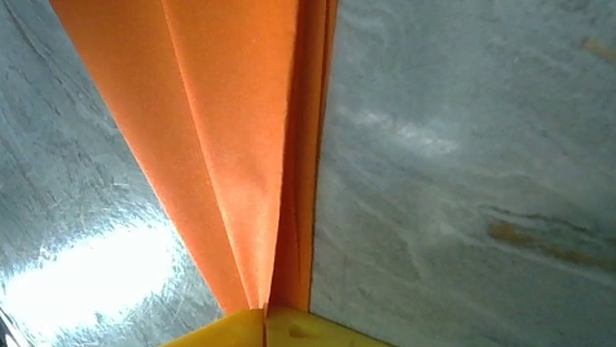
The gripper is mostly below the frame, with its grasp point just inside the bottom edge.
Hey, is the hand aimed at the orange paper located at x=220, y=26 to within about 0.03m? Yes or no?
No

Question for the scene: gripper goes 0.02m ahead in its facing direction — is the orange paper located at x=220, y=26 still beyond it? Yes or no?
No

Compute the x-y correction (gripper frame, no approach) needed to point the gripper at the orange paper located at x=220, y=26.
0.007m left, 0.055m up

